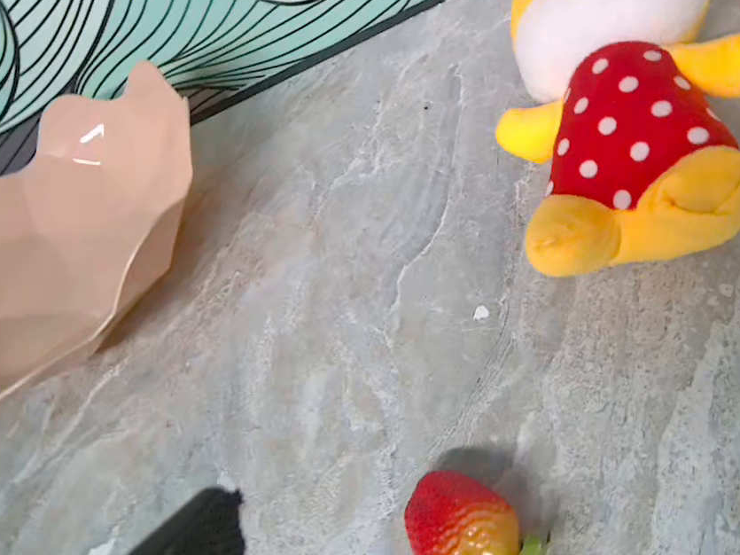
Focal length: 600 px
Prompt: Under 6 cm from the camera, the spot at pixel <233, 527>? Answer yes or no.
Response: no

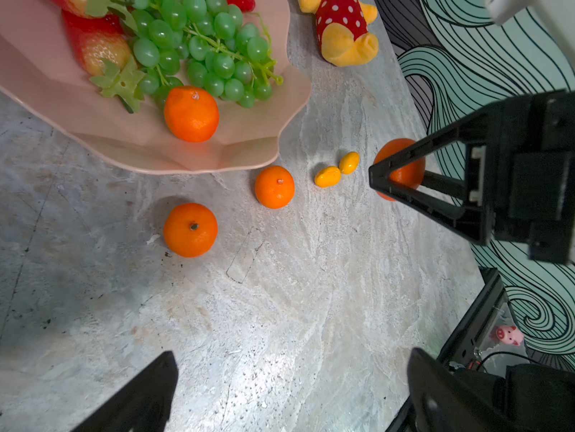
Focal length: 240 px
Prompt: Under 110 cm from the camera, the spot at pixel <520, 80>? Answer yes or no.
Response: yes

